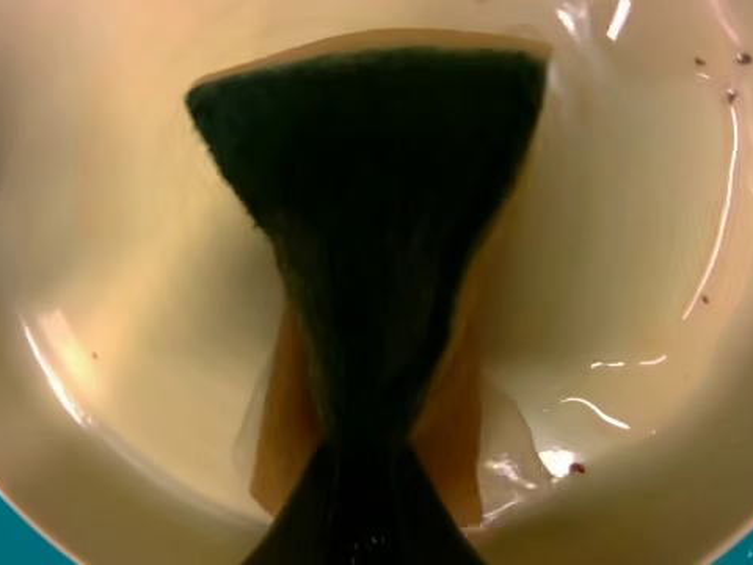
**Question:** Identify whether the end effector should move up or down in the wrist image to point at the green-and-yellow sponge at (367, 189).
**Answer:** up

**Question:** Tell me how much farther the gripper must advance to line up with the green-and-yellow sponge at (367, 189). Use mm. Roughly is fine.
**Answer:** 9

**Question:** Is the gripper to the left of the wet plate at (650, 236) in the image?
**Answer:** Yep

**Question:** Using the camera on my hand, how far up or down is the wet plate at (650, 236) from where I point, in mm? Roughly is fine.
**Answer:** up 42

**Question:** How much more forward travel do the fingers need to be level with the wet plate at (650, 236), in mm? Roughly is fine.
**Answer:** 11

